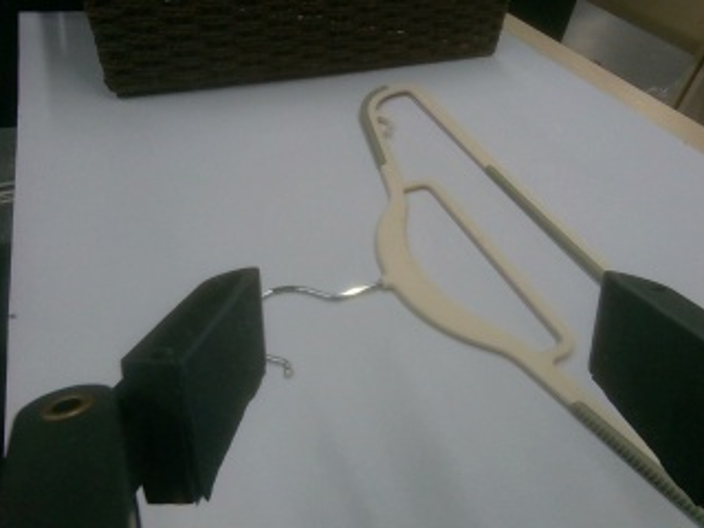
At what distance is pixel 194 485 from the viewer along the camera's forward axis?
0.230 ft

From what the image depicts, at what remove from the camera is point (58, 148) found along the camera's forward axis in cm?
33.8

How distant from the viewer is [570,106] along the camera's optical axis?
16.95 inches

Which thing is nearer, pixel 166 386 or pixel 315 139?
pixel 166 386

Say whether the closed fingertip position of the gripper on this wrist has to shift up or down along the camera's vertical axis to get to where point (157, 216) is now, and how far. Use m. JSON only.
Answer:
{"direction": "up", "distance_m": 0.035}

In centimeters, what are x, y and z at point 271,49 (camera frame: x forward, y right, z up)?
(40.7, -6.7, 18.1)

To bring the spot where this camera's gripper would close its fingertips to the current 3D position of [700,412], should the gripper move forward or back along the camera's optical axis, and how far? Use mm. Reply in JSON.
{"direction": "back", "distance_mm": 43}

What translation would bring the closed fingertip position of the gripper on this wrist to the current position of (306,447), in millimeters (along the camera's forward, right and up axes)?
(86, -35, -69)

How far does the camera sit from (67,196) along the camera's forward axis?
0.995 feet

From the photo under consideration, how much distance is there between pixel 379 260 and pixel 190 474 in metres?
0.211

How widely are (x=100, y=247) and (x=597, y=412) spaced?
0.269 m

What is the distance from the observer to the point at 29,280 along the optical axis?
0.838 ft

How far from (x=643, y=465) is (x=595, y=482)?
0.024 meters

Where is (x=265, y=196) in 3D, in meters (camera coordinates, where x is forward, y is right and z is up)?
(0.313, -0.055, 0.043)

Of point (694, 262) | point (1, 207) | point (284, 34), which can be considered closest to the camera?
point (694, 262)

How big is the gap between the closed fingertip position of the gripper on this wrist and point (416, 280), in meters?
0.155

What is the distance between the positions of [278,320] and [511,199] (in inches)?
7.25

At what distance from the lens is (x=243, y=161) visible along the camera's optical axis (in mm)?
340

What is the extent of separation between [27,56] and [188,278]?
0.320m

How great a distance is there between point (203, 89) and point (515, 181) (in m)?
0.267

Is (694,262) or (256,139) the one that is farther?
(256,139)

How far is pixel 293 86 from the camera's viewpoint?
425mm

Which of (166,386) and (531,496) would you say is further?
(531,496)

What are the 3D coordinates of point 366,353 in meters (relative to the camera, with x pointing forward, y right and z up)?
(0.231, 0.007, -0.043)

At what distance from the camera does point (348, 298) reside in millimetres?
255

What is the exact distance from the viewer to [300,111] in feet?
1.293

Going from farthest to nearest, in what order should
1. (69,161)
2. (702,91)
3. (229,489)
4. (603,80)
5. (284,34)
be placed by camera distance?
(702,91) > (603,80) > (284,34) > (69,161) > (229,489)
